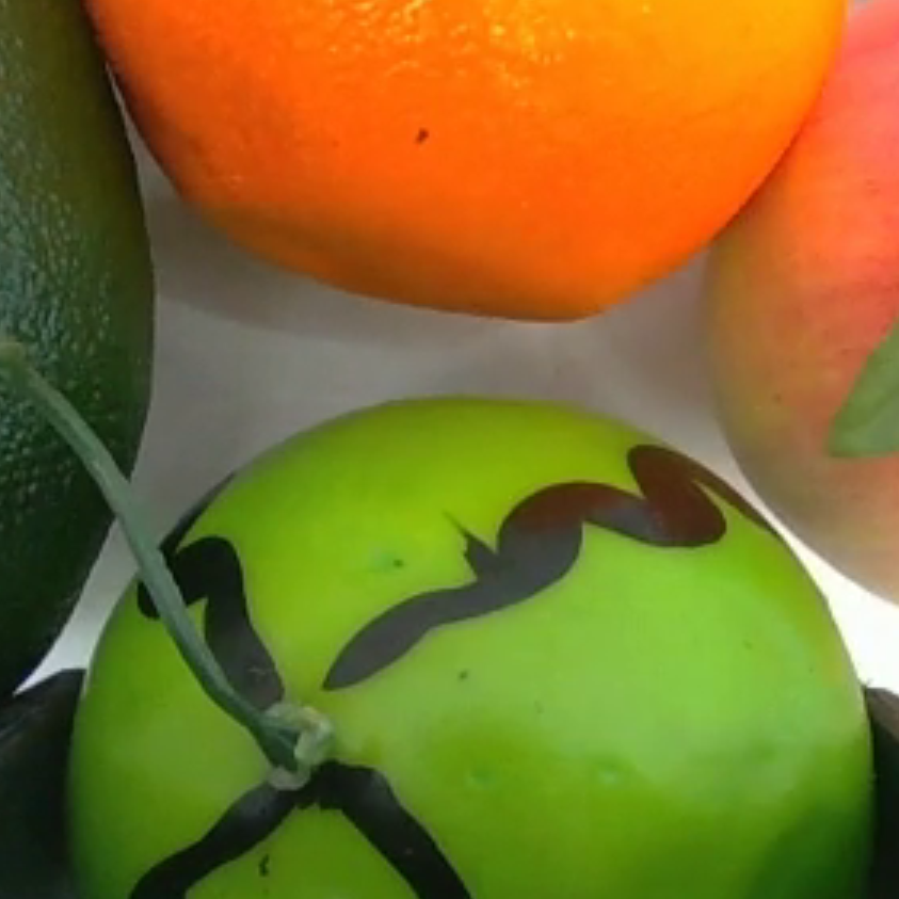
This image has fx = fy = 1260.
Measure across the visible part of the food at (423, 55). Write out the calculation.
True size ≈ 6.5 cm
Endpoints: (110, 55), (827, 55)
Size in the image = 827 − 110 = 717 px
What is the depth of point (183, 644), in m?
0.10
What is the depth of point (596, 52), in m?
0.10
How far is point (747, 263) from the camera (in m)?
0.13
